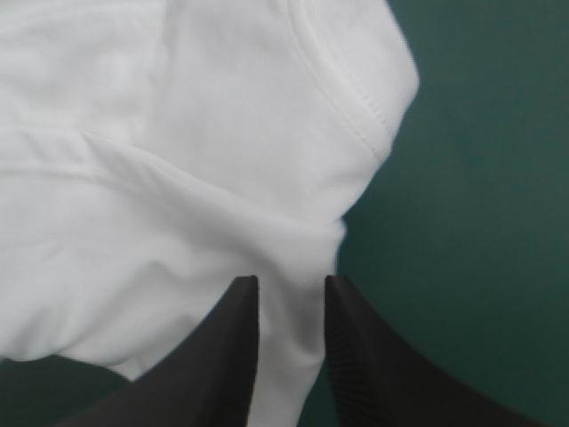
* **the spot at pixel (533, 412) depth (from camera):** 0.210 metres.
* **depth of the spot at pixel (124, 148):** 0.188 metres.
* **depth order the spot at pixel (427, 350) vs the spot at pixel (92, 411) - farther:** The spot at pixel (427, 350).
